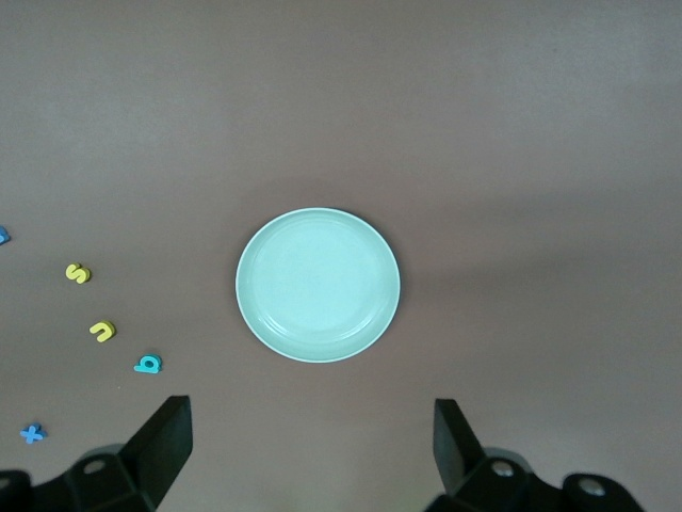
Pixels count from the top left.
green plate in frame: Yes
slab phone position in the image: No slab phone visible
